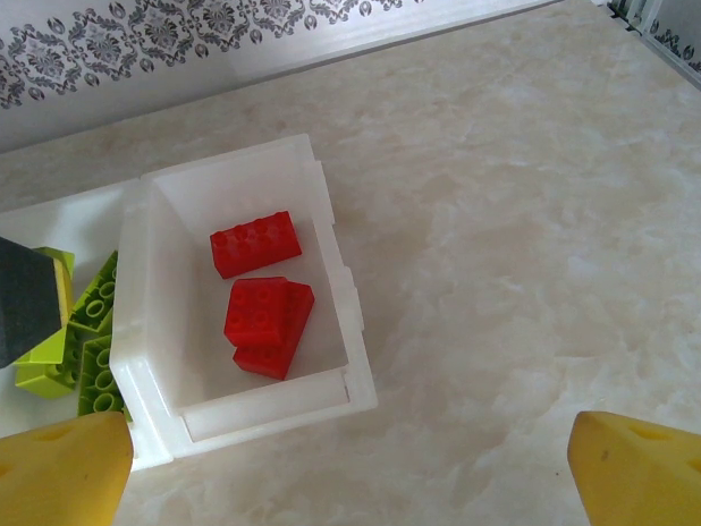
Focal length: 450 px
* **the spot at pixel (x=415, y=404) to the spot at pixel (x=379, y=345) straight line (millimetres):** 46
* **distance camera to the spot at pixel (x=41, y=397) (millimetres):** 305
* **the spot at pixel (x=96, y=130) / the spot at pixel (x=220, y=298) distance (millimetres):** 288
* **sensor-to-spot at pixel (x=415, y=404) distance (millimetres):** 274
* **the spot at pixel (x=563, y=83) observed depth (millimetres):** 424
